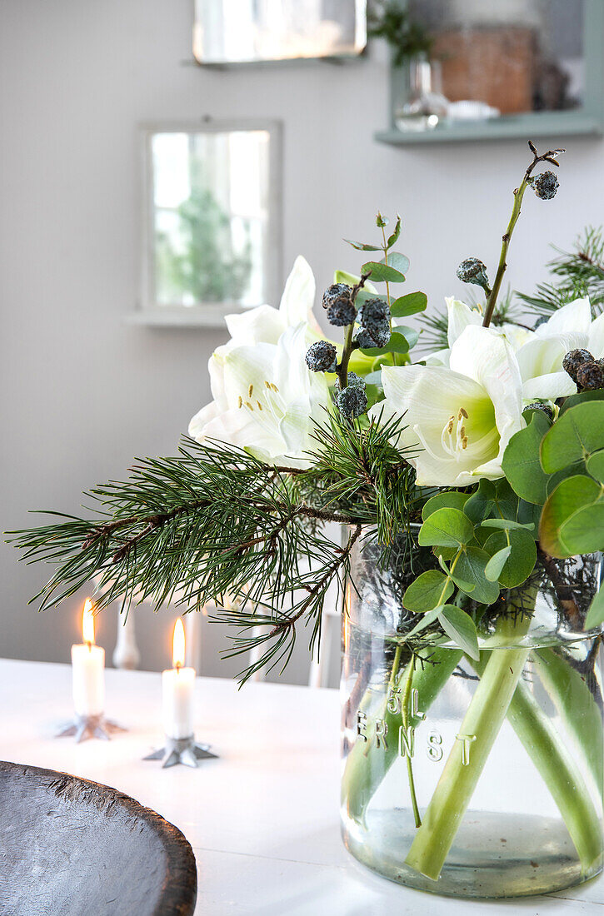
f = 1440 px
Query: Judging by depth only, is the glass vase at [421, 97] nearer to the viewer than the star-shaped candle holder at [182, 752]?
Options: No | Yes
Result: No
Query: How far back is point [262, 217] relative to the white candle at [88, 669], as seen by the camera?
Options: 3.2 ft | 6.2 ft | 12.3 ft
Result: 3.2 ft
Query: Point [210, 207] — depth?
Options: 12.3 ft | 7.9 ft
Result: 7.9 ft
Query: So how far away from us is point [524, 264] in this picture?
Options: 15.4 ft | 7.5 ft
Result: 7.5 ft
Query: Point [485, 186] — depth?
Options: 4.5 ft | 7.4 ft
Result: 7.4 ft
